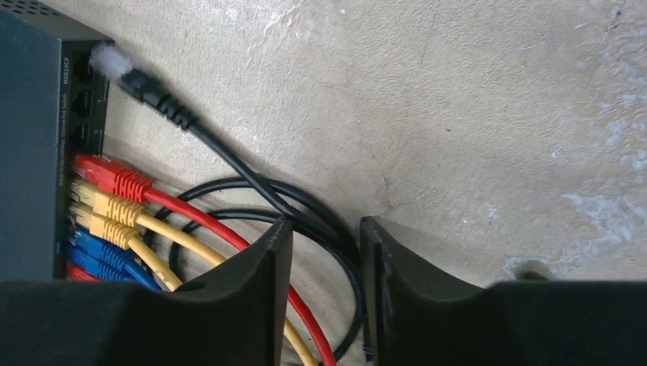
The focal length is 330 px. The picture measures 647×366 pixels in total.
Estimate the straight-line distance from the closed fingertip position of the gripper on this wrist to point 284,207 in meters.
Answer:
0.026

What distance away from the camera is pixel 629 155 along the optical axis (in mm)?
118

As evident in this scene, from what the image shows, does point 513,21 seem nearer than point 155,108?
Yes

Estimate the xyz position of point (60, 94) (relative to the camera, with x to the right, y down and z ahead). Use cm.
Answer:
(-10.6, -3.7, 12.9)

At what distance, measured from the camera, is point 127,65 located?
140 millimetres

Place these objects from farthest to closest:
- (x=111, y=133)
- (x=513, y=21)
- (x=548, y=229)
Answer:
(x=111, y=133) > (x=548, y=229) > (x=513, y=21)

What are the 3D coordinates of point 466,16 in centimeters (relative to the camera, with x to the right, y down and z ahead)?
(4.7, -5.8, 11.2)

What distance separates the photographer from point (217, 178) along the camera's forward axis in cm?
15.9

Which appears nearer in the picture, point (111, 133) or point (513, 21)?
point (513, 21)

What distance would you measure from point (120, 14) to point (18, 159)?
8.0cm

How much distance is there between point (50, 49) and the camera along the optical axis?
0.400ft

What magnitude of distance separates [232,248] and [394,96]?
0.112 meters

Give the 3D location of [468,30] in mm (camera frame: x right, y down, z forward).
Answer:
(48, -54, 113)

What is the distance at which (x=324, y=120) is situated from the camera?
13.7cm

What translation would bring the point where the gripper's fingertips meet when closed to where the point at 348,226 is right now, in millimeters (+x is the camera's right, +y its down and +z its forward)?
(11, -8, 7)

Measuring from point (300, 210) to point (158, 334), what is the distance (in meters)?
0.120

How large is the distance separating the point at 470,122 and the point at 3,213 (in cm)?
22.5

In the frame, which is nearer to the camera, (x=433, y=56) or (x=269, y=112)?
(x=433, y=56)

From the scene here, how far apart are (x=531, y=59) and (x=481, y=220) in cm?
6.4

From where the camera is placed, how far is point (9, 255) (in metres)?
0.179

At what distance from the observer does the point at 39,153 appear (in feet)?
0.470

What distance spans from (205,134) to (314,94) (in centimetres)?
5.3

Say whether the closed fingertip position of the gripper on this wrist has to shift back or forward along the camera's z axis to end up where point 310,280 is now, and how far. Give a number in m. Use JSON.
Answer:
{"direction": "forward", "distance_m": 0.024}

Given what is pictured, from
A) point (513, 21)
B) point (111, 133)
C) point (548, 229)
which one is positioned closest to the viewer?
point (513, 21)

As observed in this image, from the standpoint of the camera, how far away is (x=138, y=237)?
170 millimetres

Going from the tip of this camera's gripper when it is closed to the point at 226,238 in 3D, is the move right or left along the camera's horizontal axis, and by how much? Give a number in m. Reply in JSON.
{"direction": "left", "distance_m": 0.047}

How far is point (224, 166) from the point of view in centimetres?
15.6
